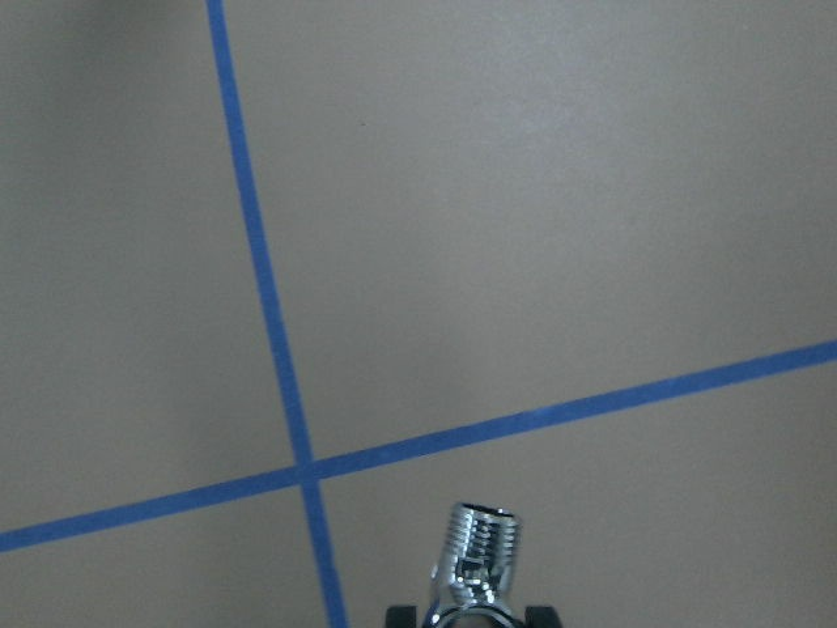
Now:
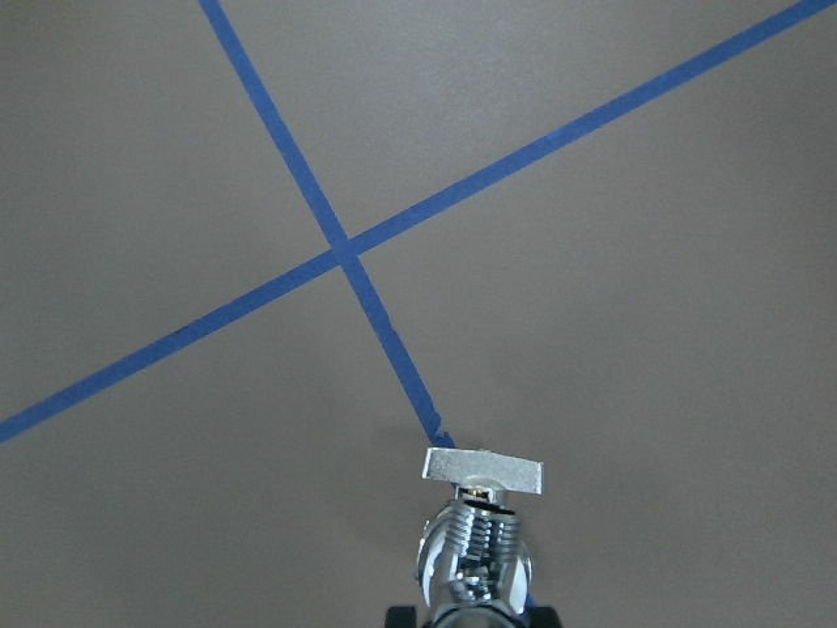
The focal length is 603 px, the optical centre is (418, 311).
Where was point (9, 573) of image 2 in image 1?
[82, 587]
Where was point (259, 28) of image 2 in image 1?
[317, 113]
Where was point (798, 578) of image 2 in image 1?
out of view
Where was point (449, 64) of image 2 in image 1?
[487, 161]
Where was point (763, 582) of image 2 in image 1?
out of view
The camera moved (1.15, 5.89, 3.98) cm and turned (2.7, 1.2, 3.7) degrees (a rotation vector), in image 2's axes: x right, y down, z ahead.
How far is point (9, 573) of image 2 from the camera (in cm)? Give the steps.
In image 1: (82, 587)
Lens distortion: small
Corrected for the turn = (82, 587) rotated by (-2.7, -1.2, -3.7) degrees = (77, 648)
Shift in y = 648 - 573 = 75 px
Pixels from centre = 648 - 311 = 337 px
Depth = (focal length * move down - pixels from centre * move ahead) / shift = (603 * 5.89 - 337 * 3.98) / 75 = (3551.67 - 1341.26) / 75 = 2210.41 / 75 = 29.5 cm
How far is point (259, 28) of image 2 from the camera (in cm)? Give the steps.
In image 1: (317, 113)
Lens distortion: small
Corrected for the turn = (317, 113) rotated by (-2.7, -1.2, -3.7) degrees = (294, 151)
Shift in y = 151 - 28 = 123 px
Pixels from centre = 151 - 311 = -160 px
Depth = (focal length * move down - pixels from centre * move ahead) / shift = (603 * 5.89 - (-160) * 3.98) / 123 = (3551.67 - (-636.8)) / 123 = 4188.47 / 123 = 34.1 cm
